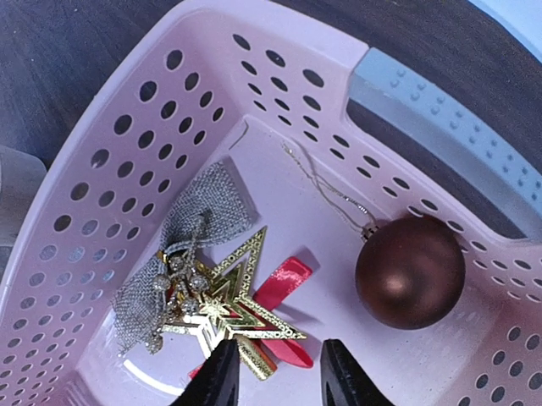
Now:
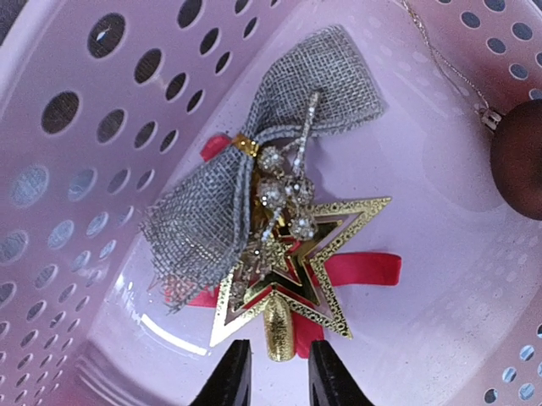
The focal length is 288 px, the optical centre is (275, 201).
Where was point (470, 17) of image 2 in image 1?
[335, 152]
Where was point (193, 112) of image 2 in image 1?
[134, 238]
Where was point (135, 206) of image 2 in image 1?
[104, 290]
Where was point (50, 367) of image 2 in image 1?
[44, 380]
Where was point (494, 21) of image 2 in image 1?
[349, 154]
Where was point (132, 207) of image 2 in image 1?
[102, 290]
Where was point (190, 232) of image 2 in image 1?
[134, 307]
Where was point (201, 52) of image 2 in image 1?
[126, 211]
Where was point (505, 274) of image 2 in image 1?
[400, 369]
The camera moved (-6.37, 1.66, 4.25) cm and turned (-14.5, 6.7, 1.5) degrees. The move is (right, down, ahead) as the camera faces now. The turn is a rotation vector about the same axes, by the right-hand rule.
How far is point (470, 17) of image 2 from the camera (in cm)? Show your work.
Same point in image 1: (335, 152)
Lens distortion: too large to triangulate
Estimated depth ~ 7.6 cm
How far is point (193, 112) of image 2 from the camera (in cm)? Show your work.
Same point in image 1: (134, 238)
Lens distortion: too large to triangulate
Estimated depth ~ 8.8 cm
